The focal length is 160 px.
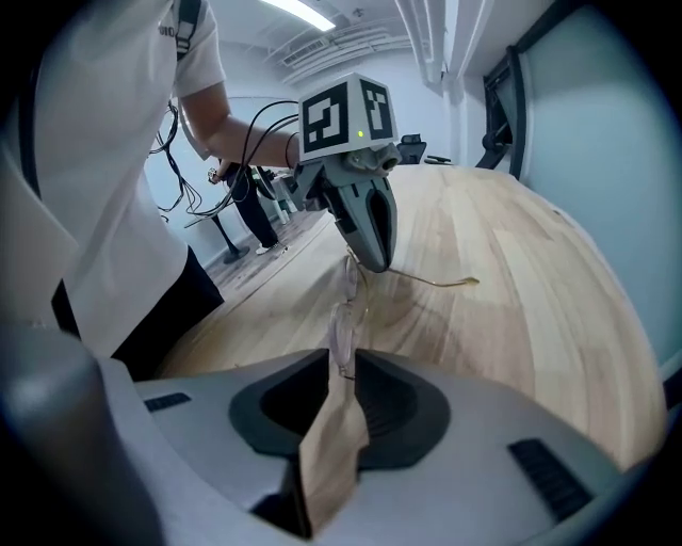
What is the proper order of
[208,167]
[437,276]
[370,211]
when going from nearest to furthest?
[370,211] → [437,276] → [208,167]

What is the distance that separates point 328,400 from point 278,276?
188mm

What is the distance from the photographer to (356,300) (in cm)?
18.1

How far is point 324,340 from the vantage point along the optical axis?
0.497 ft

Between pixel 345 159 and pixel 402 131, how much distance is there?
3230 millimetres

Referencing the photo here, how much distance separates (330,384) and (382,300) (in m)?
0.100

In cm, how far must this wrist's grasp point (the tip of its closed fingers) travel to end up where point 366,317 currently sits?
6.4

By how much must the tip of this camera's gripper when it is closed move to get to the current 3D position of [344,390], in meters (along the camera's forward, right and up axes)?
(0.005, 0.008, -0.046)

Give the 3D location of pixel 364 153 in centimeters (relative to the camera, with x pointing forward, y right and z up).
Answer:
(13.0, 2.1, 10.9)

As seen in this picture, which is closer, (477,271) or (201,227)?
(477,271)

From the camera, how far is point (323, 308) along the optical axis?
0.181 meters

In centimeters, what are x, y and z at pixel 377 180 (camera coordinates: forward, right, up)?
(16.9, 4.0, 10.2)

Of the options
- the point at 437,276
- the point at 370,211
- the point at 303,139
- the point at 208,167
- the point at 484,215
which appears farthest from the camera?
the point at 208,167

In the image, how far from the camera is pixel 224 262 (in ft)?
6.047

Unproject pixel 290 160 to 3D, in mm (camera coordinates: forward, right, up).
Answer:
(179, -68, 141)

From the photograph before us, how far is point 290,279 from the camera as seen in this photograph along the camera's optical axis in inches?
9.11

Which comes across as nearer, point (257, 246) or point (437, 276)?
point (437, 276)

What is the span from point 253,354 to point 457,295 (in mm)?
234

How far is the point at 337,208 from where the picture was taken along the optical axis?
158 millimetres

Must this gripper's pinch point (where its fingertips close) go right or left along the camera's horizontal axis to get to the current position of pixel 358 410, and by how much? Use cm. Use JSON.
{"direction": "right", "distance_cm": 1.9}

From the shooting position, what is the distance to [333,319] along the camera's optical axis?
0.160 m

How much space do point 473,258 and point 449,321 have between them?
0.391 ft

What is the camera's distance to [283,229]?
222.1 centimetres

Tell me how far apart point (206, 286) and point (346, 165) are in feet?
0.965

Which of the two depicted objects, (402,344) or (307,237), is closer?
(402,344)

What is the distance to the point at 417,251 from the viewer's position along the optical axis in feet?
0.748

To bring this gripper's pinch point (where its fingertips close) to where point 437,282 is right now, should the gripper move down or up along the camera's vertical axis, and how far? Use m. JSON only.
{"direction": "up", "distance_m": 0.037}
